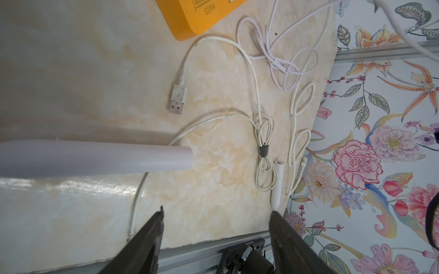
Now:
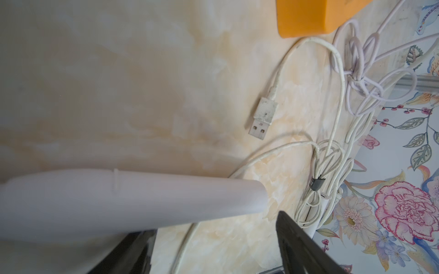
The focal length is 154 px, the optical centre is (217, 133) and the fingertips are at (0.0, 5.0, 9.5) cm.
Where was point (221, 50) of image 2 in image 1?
[126, 57]
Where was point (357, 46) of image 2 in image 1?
[259, 35]
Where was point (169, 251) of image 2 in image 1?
[124, 207]
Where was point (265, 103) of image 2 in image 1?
[176, 88]
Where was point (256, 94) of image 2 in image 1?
[170, 83]
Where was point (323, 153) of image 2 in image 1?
[259, 123]
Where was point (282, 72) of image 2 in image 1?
[188, 65]
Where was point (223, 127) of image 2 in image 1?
[146, 109]
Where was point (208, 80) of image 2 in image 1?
[120, 78]
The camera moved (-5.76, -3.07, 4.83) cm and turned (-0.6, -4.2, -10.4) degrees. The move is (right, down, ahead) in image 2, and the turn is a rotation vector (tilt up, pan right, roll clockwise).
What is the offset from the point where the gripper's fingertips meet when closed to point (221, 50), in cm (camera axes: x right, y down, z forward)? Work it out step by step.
In image 1: (126, 57)
Lens distortion: small
Corrected for the turn = (126, 57) rotated by (0.6, 4.2, 10.4) degrees = (155, 44)
Disparity in x = 155 − 221 = -66 px
Pixels from centre = 155 − 217 = -62 px
Depth = (focal length × move right − pixels from centre × move ahead) ÷ disparity = (154 × (-5.76) − (-62) × 4.83) ÷ (-66) = (-887.04 − (-299.46)) ÷ (-66) = -587.58 ÷ (-66) = 8.9 cm
Right of the camera ≈ 0.2 cm
Down from the camera ≈ -4.5 cm
Offset = (right, down, depth) − fingertips = (0.2, -4.5, 8.9) − (0.0, 5.0, 9.5) = (0.2, -9.5, -0.6) cm
Would the fingertips close on that exact spot? no
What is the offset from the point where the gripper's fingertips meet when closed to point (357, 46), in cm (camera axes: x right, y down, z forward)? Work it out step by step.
In image 1: (259, 35)
Lens distortion: small
Corrected for the turn = (259, 35) rotated by (0.6, 4.2, 10.4) degrees = (290, 41)
Disparity in x = 290 − 357 = -67 px
Pixels from centre = 290 − 217 = 73 px
Depth = (focal length × move right − pixels from centre × move ahead) ÷ disparity = (154 × (-5.76) − 73 × 4.83) ÷ (-67) = (-887.04 − 352.59) ÷ (-67) = -1239.63 ÷ (-67) = 18.5 cm
Right of the camera ≈ 16.9 cm
Down from the camera ≈ -9.9 cm
Offset = (right, down, depth) − fingertips = (16.9, -9.9, 18.5) − (0.0, 5.0, 9.5) = (16.9, -14.9, 9.0) cm
Would the fingertips close on that exact spot? no
